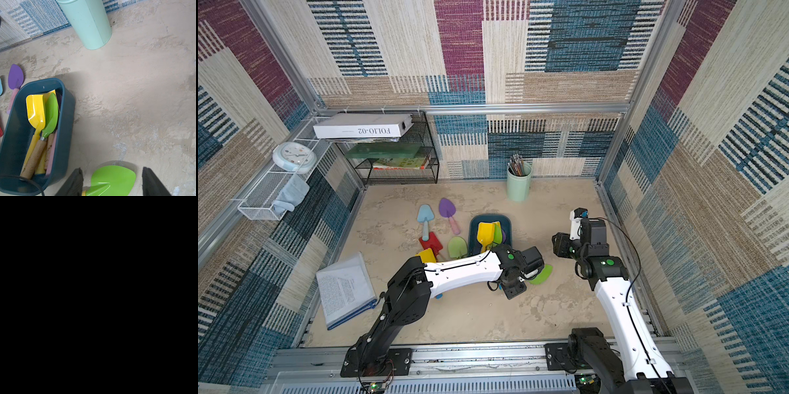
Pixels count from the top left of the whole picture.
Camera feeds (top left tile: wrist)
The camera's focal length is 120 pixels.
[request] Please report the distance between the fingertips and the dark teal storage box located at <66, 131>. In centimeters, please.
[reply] 22.1 centimeters.
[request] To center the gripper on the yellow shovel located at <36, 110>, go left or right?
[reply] Left.
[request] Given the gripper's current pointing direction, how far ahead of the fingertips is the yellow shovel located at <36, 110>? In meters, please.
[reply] 0.219 meters.
